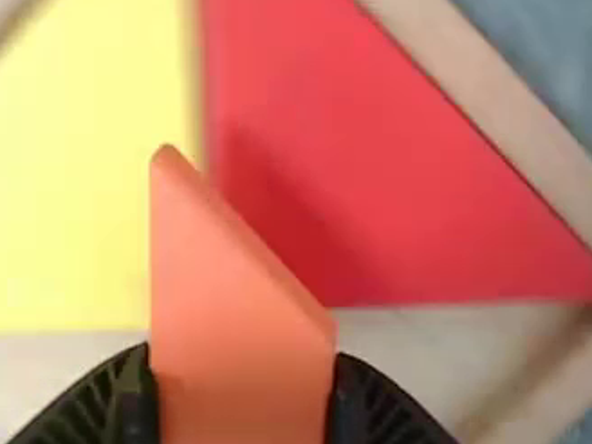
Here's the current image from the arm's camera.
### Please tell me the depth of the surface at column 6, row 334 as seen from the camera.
0.134 m

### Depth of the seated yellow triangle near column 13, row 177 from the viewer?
0.124 m

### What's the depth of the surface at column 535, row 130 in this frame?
0.134 m

